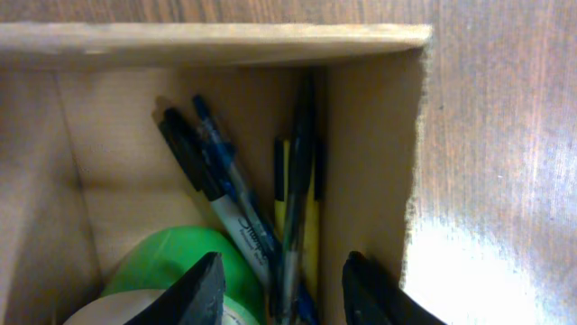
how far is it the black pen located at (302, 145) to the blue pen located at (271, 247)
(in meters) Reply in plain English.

The black pen located at (302, 145) and the blue pen located at (271, 247) sit about 0.059 m from each other.

